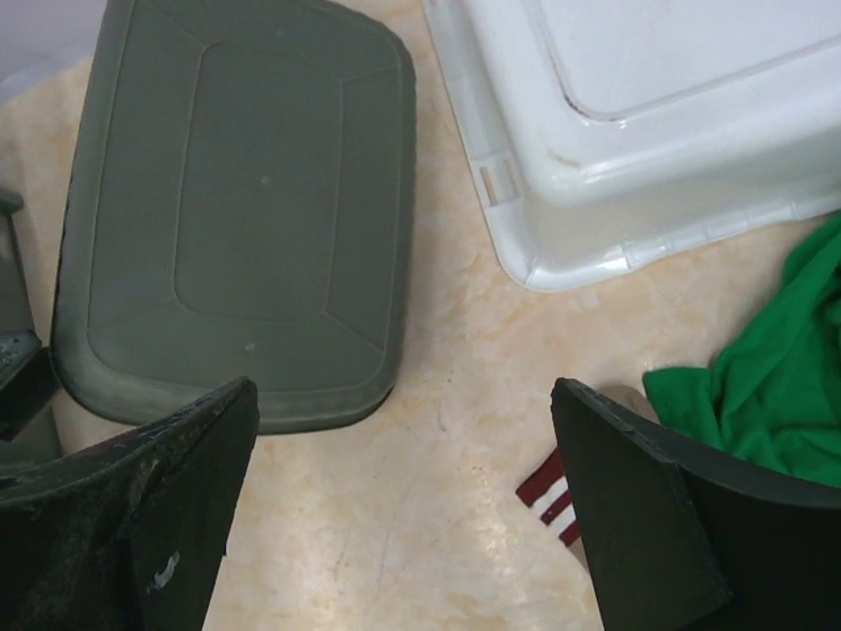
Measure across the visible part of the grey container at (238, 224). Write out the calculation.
Real size ≈ 22.2 cm
Edges: (69, 200), (410, 224)
Size in the image = sqrt((410 - 69)^2 + (224 - 200)^2) = 342 px
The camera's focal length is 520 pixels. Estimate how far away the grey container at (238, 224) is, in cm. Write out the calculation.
Depth = focal length * real size / size in the image = 520 * 22.2 / 342 = 33.8 cm
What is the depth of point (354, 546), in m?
0.438
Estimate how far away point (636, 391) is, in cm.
38.2
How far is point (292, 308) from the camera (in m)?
0.343
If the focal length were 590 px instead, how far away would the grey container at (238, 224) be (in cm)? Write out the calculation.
Depth = focal length * real size / size in the image = 590 * 22.2 / 342 = 38.3 cm
